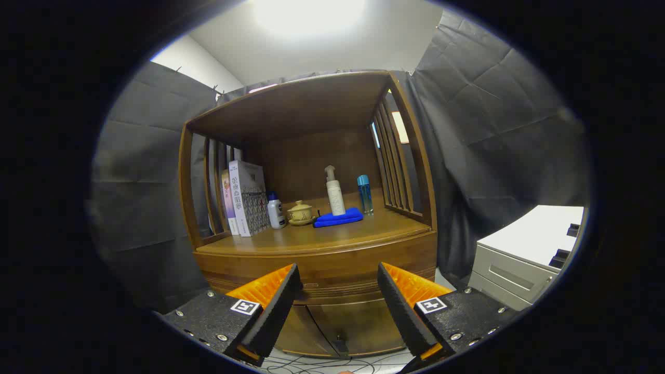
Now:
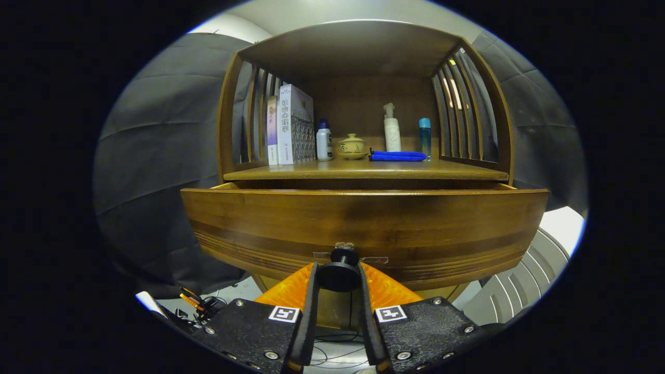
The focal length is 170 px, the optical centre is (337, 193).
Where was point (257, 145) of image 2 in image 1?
[220, 216]
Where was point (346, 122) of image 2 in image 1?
[296, 183]
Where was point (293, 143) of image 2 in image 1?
[248, 218]
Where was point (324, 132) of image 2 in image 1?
[274, 203]
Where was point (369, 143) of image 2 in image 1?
[316, 205]
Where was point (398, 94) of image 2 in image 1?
[339, 147]
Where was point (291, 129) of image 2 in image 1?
[244, 205]
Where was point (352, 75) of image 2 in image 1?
[295, 135]
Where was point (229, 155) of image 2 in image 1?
[196, 230]
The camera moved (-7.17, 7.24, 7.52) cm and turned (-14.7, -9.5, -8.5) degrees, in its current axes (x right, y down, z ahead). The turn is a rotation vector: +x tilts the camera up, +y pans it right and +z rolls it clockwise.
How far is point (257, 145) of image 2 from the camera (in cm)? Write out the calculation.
In image 1: (220, 216)
Lens distortion: too large to triangulate
Depth by eye ≈ 41.3 cm
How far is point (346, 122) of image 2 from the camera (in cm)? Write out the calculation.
In image 1: (296, 183)
Lens distortion: too large to triangulate
Depth by eye ≈ 54.8 cm
